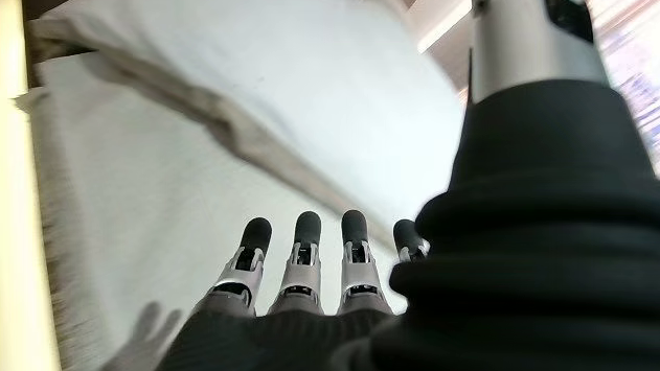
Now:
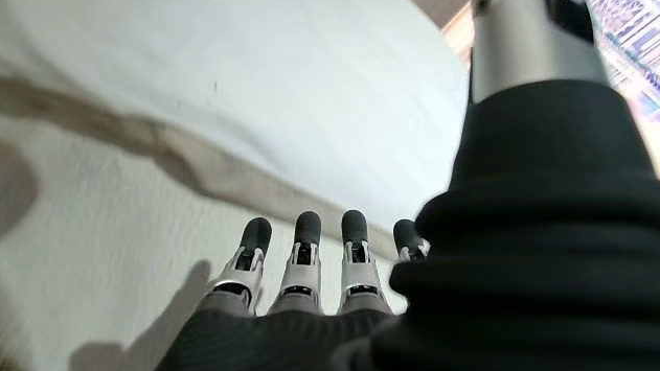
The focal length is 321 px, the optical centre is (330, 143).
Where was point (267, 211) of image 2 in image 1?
[281, 176]
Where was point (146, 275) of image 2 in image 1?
[184, 209]
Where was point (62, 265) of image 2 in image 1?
[124, 188]
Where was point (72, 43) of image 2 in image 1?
[166, 32]
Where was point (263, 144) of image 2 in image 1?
[289, 128]
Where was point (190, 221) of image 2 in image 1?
[224, 174]
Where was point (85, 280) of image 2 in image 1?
[138, 202]
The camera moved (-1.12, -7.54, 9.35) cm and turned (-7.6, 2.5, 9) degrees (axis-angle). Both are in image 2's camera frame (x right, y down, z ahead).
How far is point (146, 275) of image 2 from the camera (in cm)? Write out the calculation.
Same point in image 1: (184, 209)
Lens distortion: small
With the camera's turn undone = (184, 209) rotated by (7.6, -2.5, -9) degrees = (179, 189)
Shift in y = 189 - 275 = -86 px
Pixels from centre = 189 - 143 = 46 px
Depth = (focal length * move down - pixels from centre * move ahead) / shift = (321 * (-7.54) - 46 * 9.35) / (-86) = (-2420.34 - 430.1) / (-86) = -2850.44 / (-86) = 33.1 cm
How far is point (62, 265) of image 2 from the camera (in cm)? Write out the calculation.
Same point in image 1: (124, 188)
Lens distortion: small
With the camera's turn undone = (124, 188) rotated by (7.6, -2.5, -9) degrees = (114, 179)
Shift in y = 179 - 265 = -86 px
Pixels from centre = 179 - 143 = 36 px
Depth = (focal length * move down - pixels from centre * move ahead) / shift = (321 * (-7.54) - 36 * 9.35) / (-86) = (-2420.34 - 336.6) / (-86) = -2756.94 / (-86) = 32.1 cm
